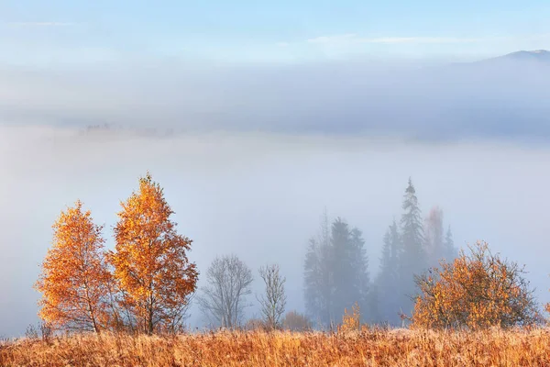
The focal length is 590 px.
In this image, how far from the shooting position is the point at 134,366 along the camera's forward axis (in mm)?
14820

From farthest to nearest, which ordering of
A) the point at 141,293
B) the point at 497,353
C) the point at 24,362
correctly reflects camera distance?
1. the point at 141,293
2. the point at 24,362
3. the point at 497,353

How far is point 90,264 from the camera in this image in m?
50.9

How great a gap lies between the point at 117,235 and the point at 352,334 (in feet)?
104

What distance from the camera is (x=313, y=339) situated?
16172 mm

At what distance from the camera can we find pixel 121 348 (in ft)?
55.7

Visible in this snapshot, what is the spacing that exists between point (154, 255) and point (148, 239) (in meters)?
1.27

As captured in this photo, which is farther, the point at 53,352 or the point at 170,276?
the point at 170,276

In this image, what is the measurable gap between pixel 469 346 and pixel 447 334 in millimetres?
1902

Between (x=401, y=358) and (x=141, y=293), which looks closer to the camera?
(x=401, y=358)

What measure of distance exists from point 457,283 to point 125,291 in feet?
107

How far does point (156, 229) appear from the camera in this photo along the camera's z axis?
45.1 metres

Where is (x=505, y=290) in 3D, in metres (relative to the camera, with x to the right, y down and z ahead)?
(18.61, 8.62, 47.53)

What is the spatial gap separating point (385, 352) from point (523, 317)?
3763 cm

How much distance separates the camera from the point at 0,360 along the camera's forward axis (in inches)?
669

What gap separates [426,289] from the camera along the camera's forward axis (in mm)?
55000

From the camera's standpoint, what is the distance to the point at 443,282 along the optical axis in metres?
61.2

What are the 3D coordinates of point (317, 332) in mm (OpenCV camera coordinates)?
(1312, 4585, 18125)

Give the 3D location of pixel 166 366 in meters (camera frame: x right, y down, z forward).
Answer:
(-2.69, 4.53, 14.57)

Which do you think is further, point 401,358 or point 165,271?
point 165,271

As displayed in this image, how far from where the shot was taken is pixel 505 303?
47.3m

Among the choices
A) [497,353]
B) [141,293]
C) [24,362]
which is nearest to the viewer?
[497,353]

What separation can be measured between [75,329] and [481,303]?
31923mm
